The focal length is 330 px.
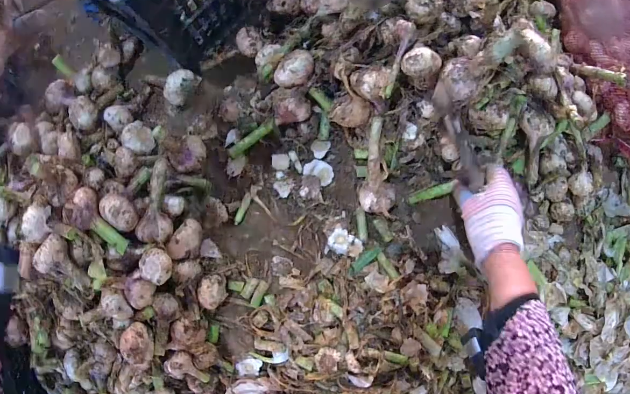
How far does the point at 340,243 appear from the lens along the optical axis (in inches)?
18.30

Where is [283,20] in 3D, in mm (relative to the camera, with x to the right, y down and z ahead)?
(-54, -285, 480)

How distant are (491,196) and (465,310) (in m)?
0.181

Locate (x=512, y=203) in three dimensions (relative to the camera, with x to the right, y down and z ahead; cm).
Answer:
(24.3, 0.1, 35.9)

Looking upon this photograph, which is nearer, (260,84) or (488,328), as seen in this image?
(488,328)

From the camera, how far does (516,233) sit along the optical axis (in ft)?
1.148

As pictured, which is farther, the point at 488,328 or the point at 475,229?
the point at 475,229

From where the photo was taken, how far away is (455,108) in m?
0.373

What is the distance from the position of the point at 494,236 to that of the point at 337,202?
0.743 feet

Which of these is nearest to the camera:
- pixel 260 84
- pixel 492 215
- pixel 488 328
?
pixel 488 328

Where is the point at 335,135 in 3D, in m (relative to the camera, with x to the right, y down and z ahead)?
(0.030, -0.090, 0.480)

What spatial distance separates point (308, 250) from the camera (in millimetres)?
477

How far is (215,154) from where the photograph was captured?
1.553 ft

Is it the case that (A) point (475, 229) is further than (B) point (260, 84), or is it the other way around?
(B) point (260, 84)

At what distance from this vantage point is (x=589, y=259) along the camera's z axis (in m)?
0.423

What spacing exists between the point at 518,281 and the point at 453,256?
16.4 centimetres

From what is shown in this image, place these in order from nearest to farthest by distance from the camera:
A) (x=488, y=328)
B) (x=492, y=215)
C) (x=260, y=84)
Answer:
(x=488, y=328)
(x=492, y=215)
(x=260, y=84)

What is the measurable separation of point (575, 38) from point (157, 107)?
69.6 centimetres

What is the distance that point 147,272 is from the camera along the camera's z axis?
377 mm

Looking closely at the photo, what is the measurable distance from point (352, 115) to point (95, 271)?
1.251ft

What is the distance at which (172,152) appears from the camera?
1.370 ft

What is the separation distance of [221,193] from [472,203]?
0.339 m

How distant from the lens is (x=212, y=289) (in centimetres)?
41.9
